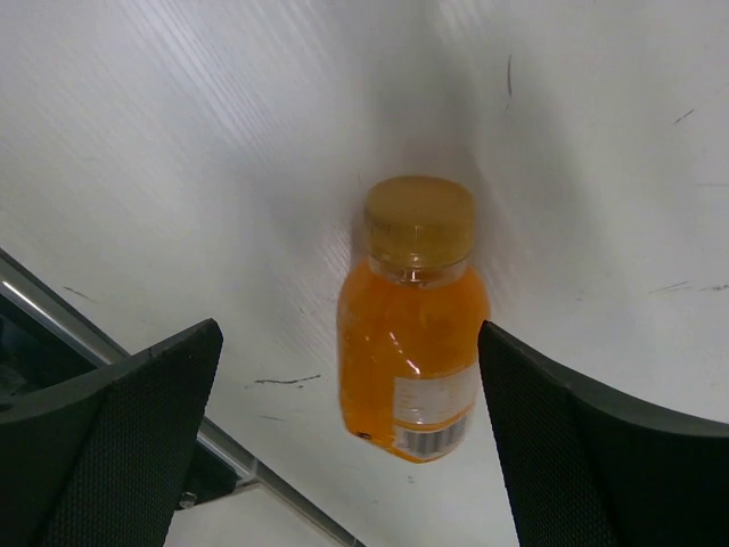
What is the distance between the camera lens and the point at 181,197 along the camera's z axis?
0.197 metres

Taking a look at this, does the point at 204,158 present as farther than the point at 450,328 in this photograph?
Yes

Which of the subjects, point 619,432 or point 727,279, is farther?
point 727,279

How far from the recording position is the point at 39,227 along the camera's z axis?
211 millimetres

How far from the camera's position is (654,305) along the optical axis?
0.699 ft

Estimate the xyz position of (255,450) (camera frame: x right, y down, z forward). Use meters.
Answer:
(-0.074, 0.118, 0.303)

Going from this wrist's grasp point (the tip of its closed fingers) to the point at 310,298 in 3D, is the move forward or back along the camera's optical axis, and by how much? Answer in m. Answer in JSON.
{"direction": "forward", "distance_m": 0.075}

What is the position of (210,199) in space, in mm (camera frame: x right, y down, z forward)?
(-68, -34, 197)

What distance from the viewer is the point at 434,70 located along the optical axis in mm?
161

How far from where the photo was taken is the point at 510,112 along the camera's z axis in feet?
0.549

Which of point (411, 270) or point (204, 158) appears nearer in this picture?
point (411, 270)

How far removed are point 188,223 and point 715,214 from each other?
0.749 feet

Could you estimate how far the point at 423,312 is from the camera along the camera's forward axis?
160 millimetres

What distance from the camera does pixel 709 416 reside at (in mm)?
254

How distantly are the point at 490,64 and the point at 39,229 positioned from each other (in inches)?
8.43

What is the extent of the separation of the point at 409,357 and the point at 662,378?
0.552 feet

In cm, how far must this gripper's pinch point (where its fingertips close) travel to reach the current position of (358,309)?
1.9

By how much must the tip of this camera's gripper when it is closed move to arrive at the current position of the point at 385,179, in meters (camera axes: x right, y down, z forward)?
(0.015, -0.057, 0.036)

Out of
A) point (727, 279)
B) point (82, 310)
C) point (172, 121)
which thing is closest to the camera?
point (172, 121)

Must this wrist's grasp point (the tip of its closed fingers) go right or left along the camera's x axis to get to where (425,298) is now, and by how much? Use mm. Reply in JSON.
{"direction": "right", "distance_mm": 28}

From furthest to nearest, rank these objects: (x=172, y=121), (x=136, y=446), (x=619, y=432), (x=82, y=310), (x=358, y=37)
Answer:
(x=82, y=310), (x=172, y=121), (x=358, y=37), (x=136, y=446), (x=619, y=432)

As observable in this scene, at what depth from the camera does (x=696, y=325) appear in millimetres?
218

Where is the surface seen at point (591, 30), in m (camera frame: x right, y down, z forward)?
(0.077, -0.084, 0.150)

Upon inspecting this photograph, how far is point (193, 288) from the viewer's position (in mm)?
226

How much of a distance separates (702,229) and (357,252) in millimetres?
149

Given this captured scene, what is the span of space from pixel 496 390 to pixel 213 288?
0.153 metres

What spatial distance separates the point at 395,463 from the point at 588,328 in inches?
6.10
